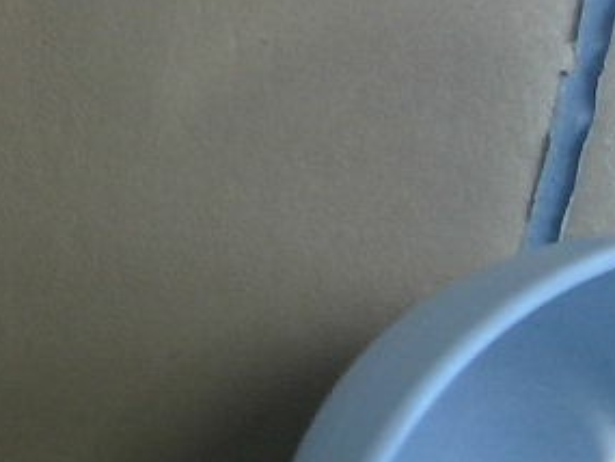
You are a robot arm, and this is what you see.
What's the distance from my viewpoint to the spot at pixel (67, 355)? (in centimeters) 17.9 cm.
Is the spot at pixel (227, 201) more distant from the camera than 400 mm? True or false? False.
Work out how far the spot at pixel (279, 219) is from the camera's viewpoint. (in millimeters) 191 mm.
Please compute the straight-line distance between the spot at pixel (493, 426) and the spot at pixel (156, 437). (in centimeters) 6.4 cm.
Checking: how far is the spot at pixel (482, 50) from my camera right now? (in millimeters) 203 mm.
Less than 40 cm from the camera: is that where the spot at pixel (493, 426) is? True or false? True.
